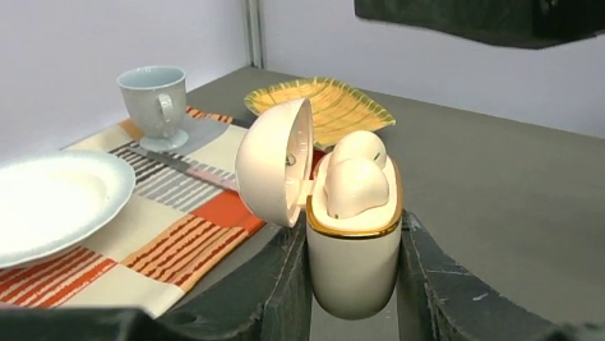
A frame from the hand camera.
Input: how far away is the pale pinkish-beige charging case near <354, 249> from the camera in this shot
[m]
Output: 0.108 metres
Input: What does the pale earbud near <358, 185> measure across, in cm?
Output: 1.4 centimetres
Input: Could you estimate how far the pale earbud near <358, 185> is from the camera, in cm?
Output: 10.9 centimetres
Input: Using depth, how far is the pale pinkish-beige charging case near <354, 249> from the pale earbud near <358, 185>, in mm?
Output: 14 millimetres
